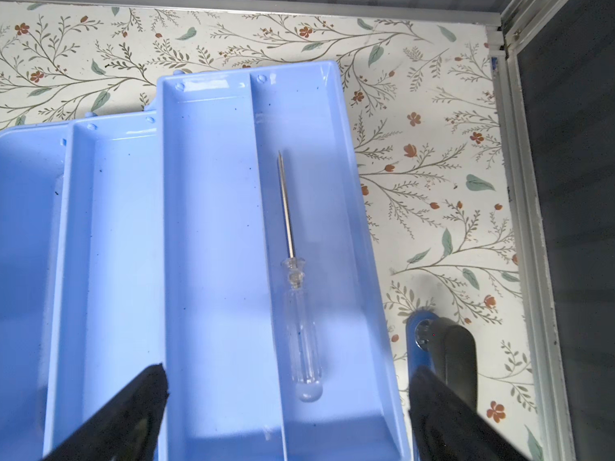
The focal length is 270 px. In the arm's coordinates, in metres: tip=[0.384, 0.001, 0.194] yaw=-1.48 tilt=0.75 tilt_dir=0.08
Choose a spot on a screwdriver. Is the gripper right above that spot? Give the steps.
Screwdriver: at (303, 344)
Spot straight below the gripper: (284, 352)
Gap right in the picture ≈ 0.011 m
Gap up in the picture ≈ 0.005 m
Picture right, in the arm's axes = (cos(yaw), sin(yaw)) = (cos(-1.48), sin(-1.48)) = (0.091, -0.996)
Picture up, in the arm's axes = (-sin(yaw), cos(yaw)) = (0.996, 0.091)
Move = gap right × picture right + gap up × picture up = 0.011 × (0.091, -0.996) + 0.005 × (0.996, 0.091) = (0.006, -0.011) m
Target = tip + move = (0.384, 0.001) + (0.006, -0.011) = (0.390, -0.010) m
Length of the move = √(0.006² + (-0.011)²) = 0.013 m
Lined up (within 0.02 m)? 0.013 < 0.02, so yes
